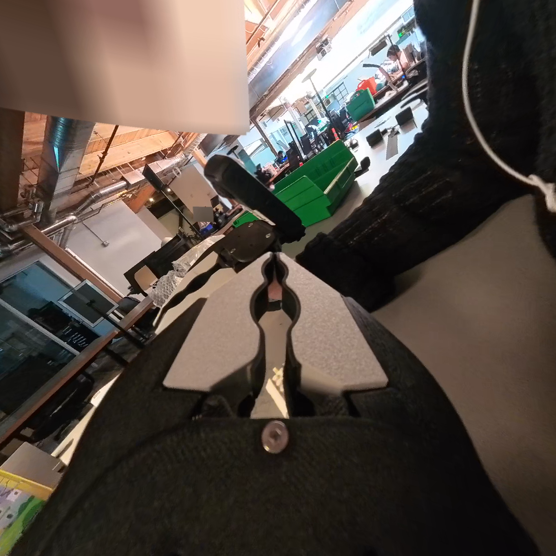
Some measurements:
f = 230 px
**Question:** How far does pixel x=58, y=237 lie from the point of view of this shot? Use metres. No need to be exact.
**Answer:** 4.85 metres

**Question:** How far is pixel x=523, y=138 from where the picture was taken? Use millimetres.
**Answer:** 183 millimetres

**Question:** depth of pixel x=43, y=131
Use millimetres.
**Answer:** 3127 millimetres

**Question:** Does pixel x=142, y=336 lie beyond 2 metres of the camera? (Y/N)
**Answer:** Y

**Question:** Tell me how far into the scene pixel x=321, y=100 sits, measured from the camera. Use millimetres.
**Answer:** 4823 millimetres

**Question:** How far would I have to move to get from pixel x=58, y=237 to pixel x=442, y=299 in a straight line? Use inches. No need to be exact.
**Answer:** 263 inches

